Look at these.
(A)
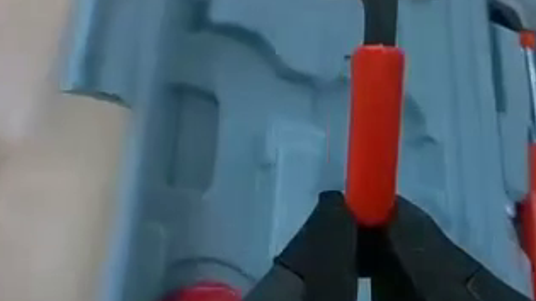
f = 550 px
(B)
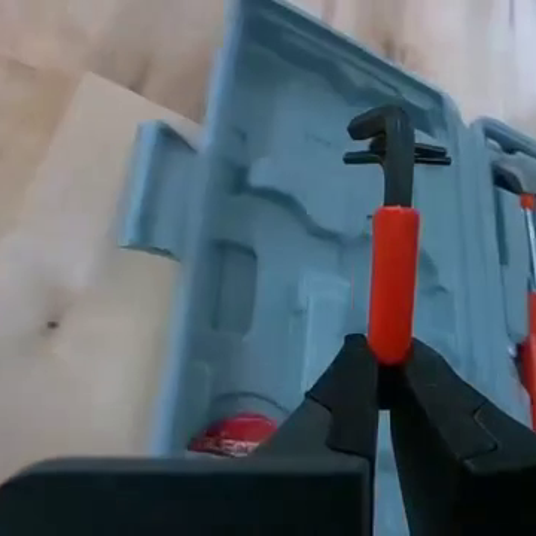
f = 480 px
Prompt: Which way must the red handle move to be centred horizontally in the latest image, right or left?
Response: left

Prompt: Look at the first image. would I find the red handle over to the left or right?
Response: right

